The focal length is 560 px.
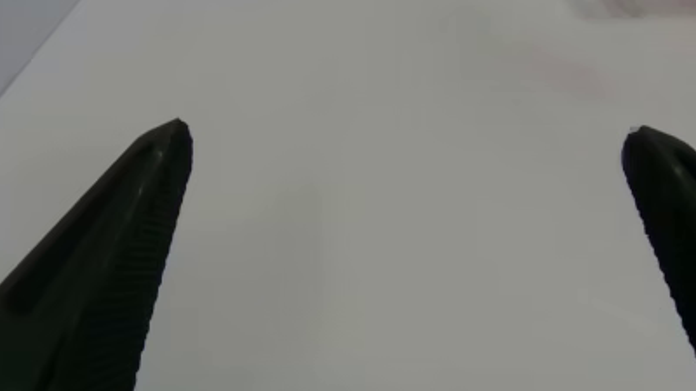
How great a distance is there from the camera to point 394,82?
1.262 ft

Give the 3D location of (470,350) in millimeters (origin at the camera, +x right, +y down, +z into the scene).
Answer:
(54, 68, 251)

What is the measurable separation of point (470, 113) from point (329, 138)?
0.304 ft

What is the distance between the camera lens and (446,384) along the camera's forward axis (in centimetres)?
24.1

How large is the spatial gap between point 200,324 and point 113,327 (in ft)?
0.62

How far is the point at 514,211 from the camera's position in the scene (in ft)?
0.99

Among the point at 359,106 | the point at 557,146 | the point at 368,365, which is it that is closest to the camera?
the point at 368,365

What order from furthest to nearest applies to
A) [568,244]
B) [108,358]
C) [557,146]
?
[557,146], [568,244], [108,358]

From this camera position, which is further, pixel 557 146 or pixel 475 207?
pixel 557 146

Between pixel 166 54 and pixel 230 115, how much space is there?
0.10 meters

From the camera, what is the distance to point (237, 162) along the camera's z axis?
0.34 m

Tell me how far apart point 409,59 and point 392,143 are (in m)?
0.09

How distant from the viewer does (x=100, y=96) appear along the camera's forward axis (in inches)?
15.17

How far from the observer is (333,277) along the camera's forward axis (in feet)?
0.92

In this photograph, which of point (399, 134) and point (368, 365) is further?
point (399, 134)

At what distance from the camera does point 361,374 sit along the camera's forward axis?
0.25m

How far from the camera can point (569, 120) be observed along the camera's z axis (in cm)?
35.1

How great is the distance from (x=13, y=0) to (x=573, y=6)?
42.9cm

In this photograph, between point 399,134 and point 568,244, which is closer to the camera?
point 568,244

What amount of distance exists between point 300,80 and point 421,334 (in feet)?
0.68

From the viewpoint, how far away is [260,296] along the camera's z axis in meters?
0.27

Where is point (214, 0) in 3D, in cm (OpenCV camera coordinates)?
(-11.3, -16.6, 47.1)

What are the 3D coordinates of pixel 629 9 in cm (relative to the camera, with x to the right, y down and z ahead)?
(22.3, -14.8, 43.3)
